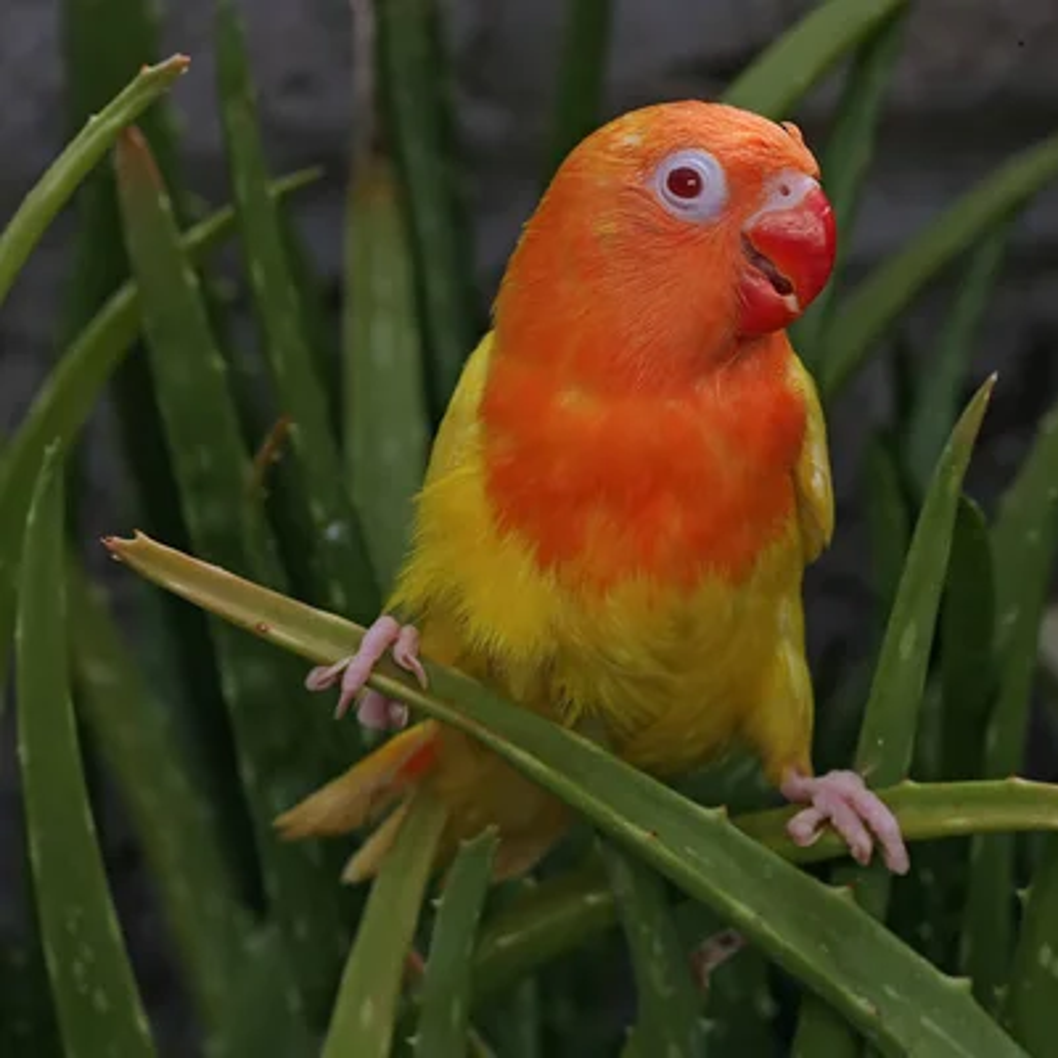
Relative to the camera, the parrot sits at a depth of 16.2in.
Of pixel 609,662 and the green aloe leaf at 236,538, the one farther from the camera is the green aloe leaf at 236,538.
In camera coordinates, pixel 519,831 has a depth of 18.1in.
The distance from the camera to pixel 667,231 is 15.9in.
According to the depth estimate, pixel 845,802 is 16.9in from the camera.
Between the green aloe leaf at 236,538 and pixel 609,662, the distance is 4.6in.
